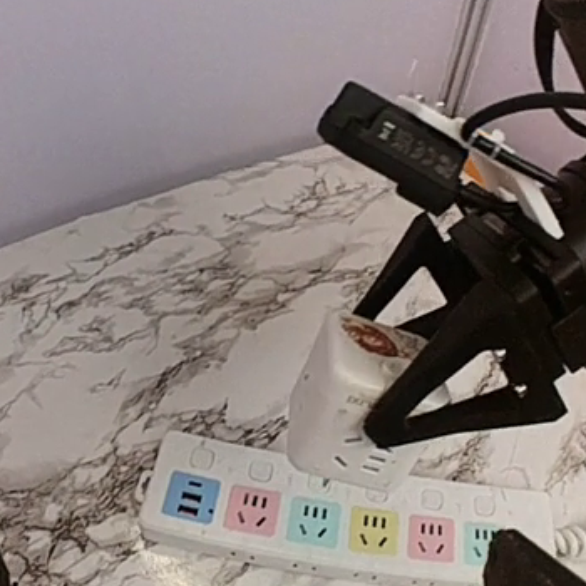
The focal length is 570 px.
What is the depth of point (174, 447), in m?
0.39
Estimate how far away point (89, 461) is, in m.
0.40
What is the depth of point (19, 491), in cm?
37.9
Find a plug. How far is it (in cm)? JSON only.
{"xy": [352, 400], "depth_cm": 21.9}
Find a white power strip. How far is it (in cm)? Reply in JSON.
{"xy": [349, 518], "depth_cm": 35.7}
